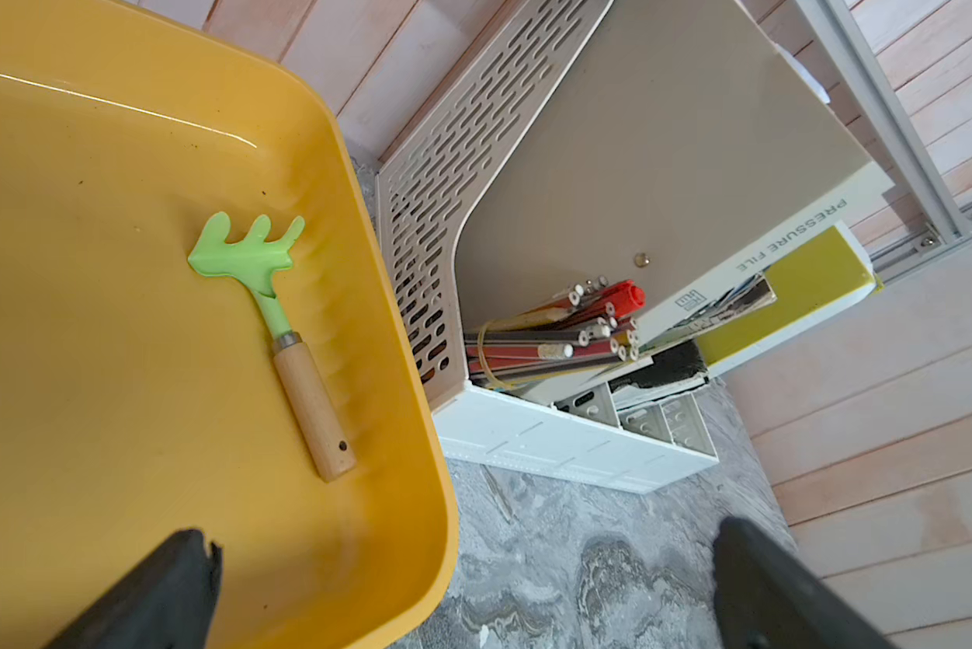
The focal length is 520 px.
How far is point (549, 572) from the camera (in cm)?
39.3
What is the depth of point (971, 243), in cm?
70.7
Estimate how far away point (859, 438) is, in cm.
73.0
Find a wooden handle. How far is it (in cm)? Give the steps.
Location: (321, 427)
Edge pixels: (281, 337), (341, 474)
Span in pixels = sqrt((341 - 281)**2 + (474 - 337)**2) = 150 px
Physical span ~ 8.5 cm
Distance = focal length * physical span / span in pixels = 520 * 8.5 / 150 = 29.5 cm
